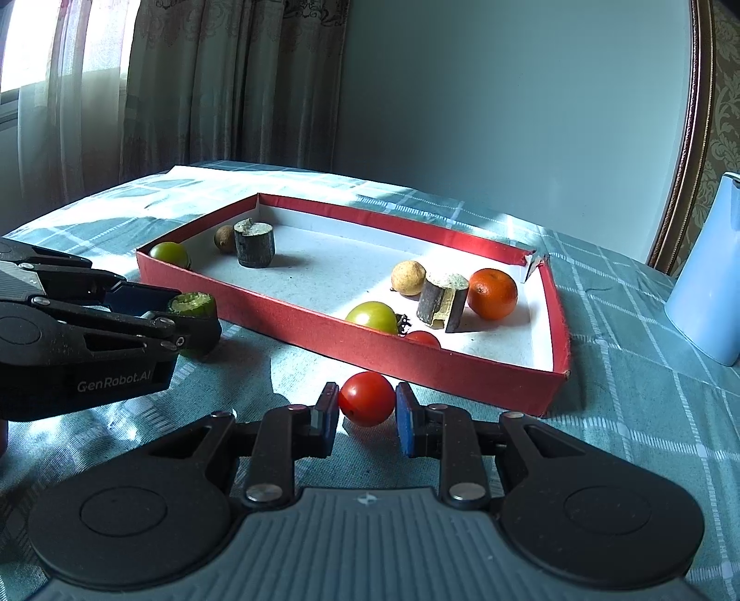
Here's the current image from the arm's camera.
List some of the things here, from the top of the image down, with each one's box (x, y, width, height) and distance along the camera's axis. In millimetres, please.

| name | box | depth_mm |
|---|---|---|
| gray curtain | [121, 0, 228, 181] | 875 |
| red shallow box | [136, 194, 434, 222] | 316 |
| brown round fruit | [214, 225, 22, 29] | 294 |
| green tomato | [149, 242, 42, 27] | 238 |
| brown round fruit | [391, 260, 35, 36] | 268 |
| brown round fruit | [467, 268, 51, 52] | 250 |
| green tomato | [346, 301, 53, 34] | 197 |

